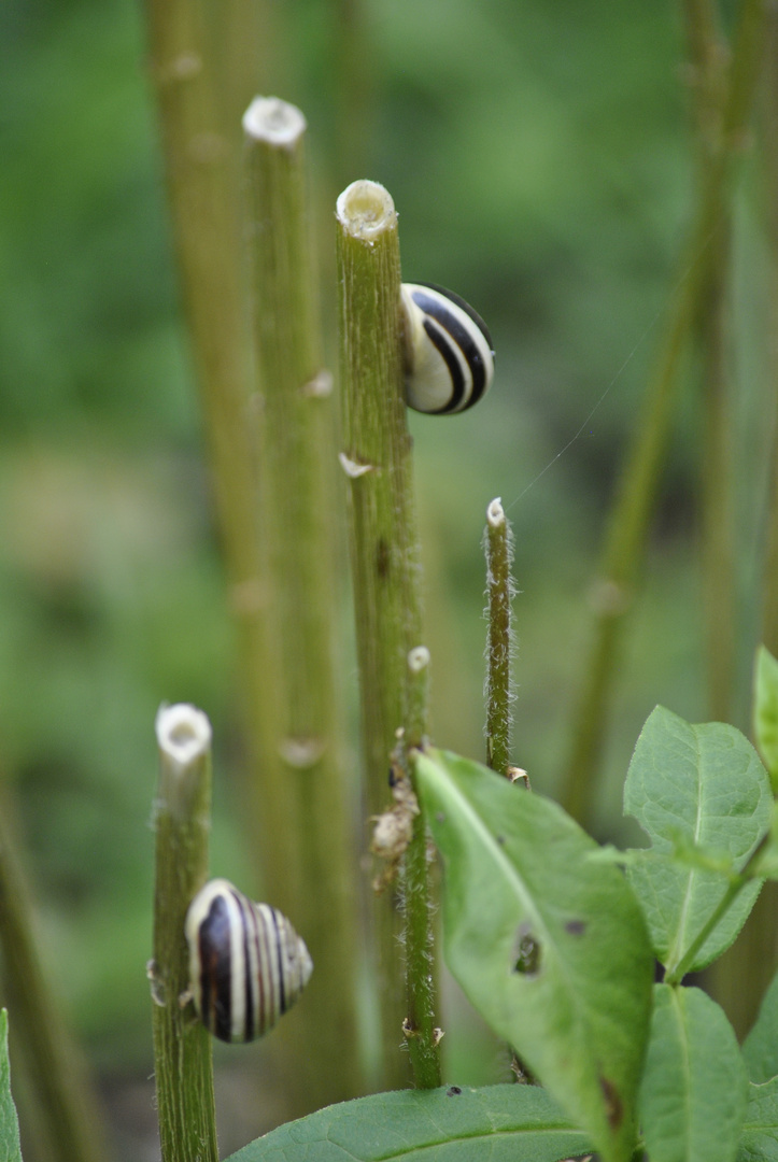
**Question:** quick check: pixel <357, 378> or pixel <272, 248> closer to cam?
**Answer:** pixel <357, 378>

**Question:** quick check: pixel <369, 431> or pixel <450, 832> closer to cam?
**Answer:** pixel <450, 832>

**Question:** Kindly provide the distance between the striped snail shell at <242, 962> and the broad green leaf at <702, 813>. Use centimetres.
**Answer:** 5 cm

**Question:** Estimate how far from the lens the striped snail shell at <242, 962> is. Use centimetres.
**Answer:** 18 cm

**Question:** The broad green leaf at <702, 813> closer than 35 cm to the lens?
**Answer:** yep

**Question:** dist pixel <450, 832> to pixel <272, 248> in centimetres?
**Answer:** 10 cm

